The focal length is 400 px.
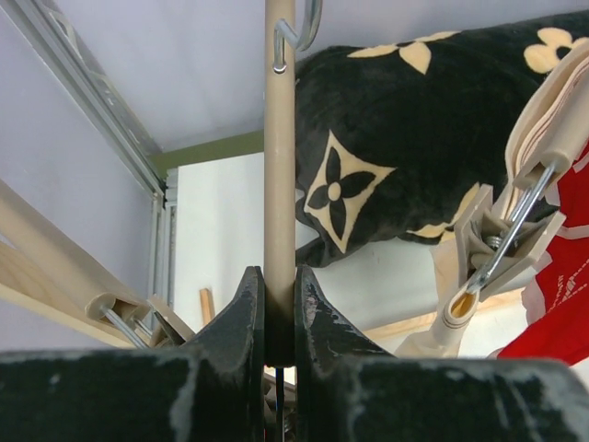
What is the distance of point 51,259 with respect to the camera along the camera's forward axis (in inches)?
7.05

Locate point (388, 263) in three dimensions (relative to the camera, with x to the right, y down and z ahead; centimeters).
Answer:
(14.8, 6.7, 62.7)

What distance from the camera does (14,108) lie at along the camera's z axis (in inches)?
17.18

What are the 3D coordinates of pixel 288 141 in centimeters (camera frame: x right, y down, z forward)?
(-0.2, -2.6, 13.0)

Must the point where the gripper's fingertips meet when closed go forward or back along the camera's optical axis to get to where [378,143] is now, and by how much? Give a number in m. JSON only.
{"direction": "forward", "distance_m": 0.366}

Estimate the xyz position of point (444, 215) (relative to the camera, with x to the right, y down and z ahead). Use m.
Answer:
(0.207, -0.007, 0.554)

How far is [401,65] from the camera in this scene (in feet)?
1.809

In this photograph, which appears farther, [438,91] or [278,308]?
[438,91]

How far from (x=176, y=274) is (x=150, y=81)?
1.056 ft

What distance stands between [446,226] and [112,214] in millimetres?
512

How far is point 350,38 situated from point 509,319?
48.8 cm

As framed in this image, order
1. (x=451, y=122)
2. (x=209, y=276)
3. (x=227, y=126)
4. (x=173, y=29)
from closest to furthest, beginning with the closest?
(x=451, y=122)
(x=173, y=29)
(x=209, y=276)
(x=227, y=126)

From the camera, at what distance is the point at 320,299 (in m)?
0.109

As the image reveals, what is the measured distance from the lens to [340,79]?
1.895 feet

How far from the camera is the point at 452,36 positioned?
57.2 centimetres

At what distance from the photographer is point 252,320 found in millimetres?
95

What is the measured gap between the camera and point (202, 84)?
67.6 cm

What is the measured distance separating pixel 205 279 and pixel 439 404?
0.642 meters

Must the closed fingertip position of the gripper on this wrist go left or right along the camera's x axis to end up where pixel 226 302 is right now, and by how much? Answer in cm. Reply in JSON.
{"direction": "left", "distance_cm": 10.2}

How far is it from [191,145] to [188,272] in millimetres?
281

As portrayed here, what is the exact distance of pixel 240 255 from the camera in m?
0.663

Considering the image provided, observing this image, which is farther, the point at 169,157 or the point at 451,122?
the point at 169,157

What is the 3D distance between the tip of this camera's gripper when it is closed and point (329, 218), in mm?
405

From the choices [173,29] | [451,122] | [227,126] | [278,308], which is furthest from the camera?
[227,126]

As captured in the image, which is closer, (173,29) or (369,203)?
(369,203)

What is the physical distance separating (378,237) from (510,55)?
291mm

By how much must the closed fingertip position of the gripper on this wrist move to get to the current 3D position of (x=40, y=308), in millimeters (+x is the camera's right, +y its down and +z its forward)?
(-140, 31, 72)
